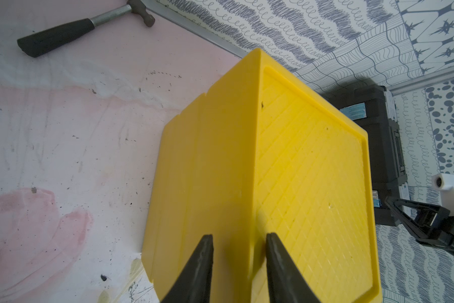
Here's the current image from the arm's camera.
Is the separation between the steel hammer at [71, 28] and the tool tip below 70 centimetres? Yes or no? yes
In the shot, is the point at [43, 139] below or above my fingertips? above
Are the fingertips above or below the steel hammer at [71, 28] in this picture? below
